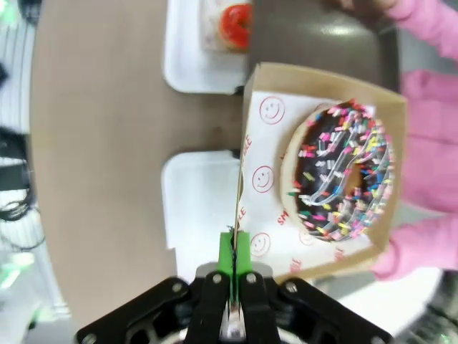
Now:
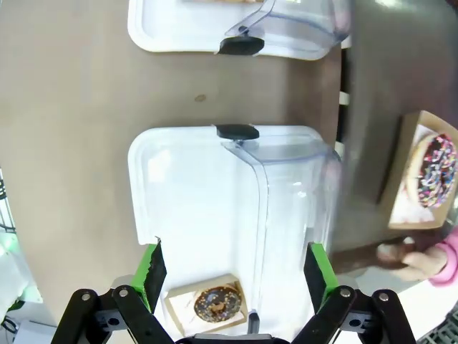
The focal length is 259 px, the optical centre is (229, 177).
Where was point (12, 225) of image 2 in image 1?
[27, 245]
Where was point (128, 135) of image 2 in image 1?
[160, 159]
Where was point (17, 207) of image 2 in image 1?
[51, 224]
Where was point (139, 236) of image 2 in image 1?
[170, 242]
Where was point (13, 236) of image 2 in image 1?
[28, 256]
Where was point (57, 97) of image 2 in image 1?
[97, 126]
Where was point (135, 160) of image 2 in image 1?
[169, 178]
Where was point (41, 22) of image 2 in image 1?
[79, 57]
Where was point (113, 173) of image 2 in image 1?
[146, 191]
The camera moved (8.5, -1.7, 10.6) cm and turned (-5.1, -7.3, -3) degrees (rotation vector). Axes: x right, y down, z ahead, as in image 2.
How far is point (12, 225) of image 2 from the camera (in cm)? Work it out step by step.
Same point in image 1: (27, 245)
Lens distortion: too large to triangulate
Estimated depth ~ 48.4 cm
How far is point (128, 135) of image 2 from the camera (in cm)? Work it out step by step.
Same point in image 1: (160, 159)
Lens distortion: too large to triangulate
Estimated depth ~ 35.8 cm
